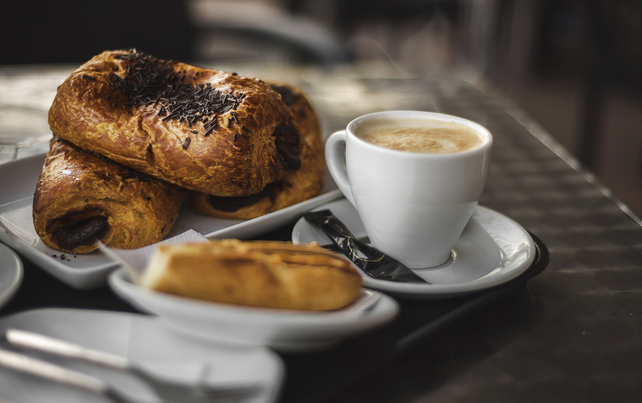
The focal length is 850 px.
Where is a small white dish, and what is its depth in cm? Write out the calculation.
Position in the image: (257, 319)
Edges: (115, 292), (392, 319)
Apparent size = √((392 - 115)² + (319 - 292)²) = 278 px
True size ≈ 12.3 cm
Depth = focal length × true size / apparent size = 850 × 12.3 / 278 = 37.6 cm
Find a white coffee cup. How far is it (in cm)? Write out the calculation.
Position in the image: (409, 186)
Edges: (330, 137), (467, 221)
Apparent size = √((467 - 330)² + (221 - 137)²) = 161 px
True size ≈ 9.0 cm
Depth = focal length × true size / apparent size = 850 × 9.0 / 161 = 47.5 cm
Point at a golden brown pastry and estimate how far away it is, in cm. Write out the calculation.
Position in the image: (179, 123)
Edges: (57, 92), (298, 152)
Apparent size = √((298 - 57)² + (152 - 92)²) = 248 px
True size ≈ 15.0 cm
Depth = focal length × true size / apparent size = 850 × 15.0 / 248 = 51.4 cm
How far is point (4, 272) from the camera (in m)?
0.44
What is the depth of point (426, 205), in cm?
46.8
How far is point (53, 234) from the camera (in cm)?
48.9
